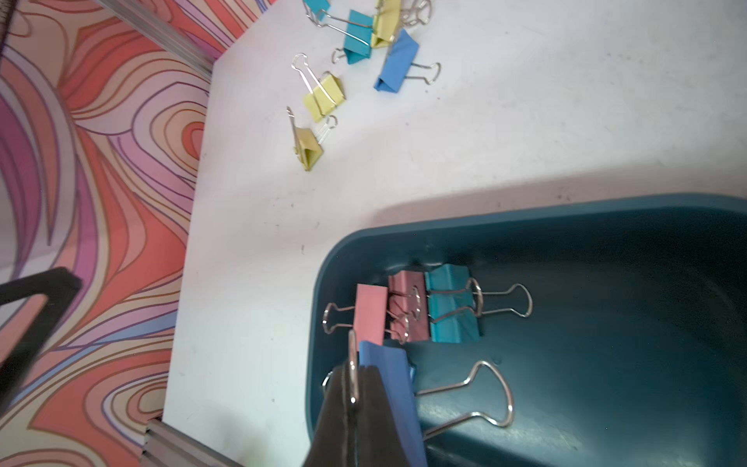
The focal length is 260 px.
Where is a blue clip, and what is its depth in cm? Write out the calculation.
Position in the image: (447, 278)
Edge pixels: (428, 306), (473, 301)
Apparent size = sqrt((473 - 428)^2 + (306 - 301)^2) = 45 px
True size ≈ 3.4 cm
Depth = focal length * true size / apparent size = 260 * 3.4 / 45 = 19.6 cm
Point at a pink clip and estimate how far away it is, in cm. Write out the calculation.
Position in the image: (408, 300)
Edge pixels: (389, 307), (427, 304)
Apparent size = sqrt((427 - 389)^2 + (307 - 304)^2) = 38 px
True size ≈ 3.2 cm
Depth = focal length * true size / apparent size = 260 * 3.2 / 38 = 21.9 cm
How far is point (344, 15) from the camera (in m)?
0.375
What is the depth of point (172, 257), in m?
0.539
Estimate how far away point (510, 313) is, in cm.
18.8
